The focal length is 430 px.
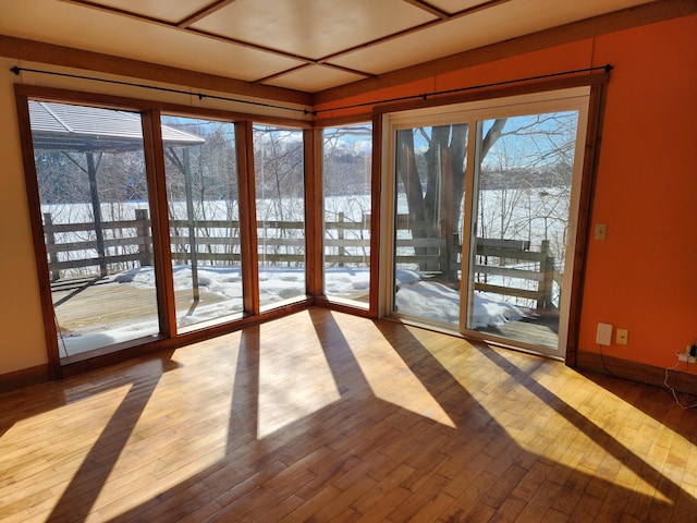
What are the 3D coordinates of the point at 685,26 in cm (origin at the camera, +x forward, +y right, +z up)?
(269, 212, 148)

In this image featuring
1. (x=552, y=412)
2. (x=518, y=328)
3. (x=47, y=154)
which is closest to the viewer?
(x=552, y=412)

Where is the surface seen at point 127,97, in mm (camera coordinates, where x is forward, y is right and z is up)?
(3498, -1807, 1343)

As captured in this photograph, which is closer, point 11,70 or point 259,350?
point 11,70

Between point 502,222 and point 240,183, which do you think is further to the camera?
point 240,183

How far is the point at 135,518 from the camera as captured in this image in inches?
74.2

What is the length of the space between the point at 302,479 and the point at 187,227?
2760 millimetres

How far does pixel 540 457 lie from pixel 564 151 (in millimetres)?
2300

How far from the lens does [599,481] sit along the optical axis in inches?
82.7

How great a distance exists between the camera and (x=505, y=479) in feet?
6.94

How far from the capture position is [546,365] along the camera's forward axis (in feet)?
11.3

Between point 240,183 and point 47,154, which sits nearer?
point 47,154

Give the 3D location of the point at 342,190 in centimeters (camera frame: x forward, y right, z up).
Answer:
(500, -7, 84)

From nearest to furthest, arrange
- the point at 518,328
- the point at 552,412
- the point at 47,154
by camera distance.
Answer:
1. the point at 552,412
2. the point at 47,154
3. the point at 518,328

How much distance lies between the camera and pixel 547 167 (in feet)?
11.4

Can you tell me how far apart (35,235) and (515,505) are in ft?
11.6

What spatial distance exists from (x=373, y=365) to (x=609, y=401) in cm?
168

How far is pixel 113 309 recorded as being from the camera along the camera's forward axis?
379 centimetres

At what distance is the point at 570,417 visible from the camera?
105 inches

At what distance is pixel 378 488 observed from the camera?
2.06m

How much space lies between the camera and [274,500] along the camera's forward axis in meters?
1.99

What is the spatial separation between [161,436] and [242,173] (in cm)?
274

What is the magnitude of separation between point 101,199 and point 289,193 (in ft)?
6.59
